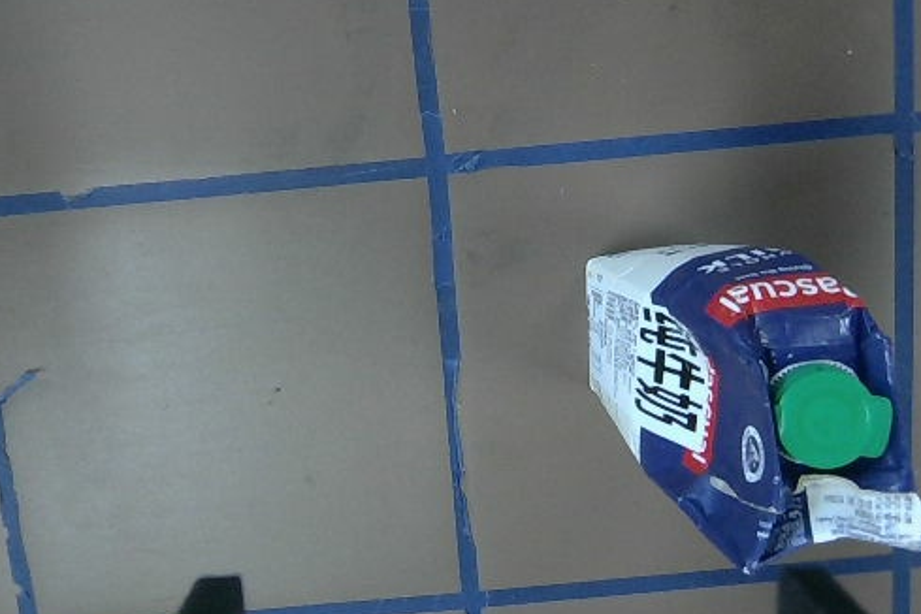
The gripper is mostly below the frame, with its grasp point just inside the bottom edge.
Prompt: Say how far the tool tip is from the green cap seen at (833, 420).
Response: 15.3 centimeters.

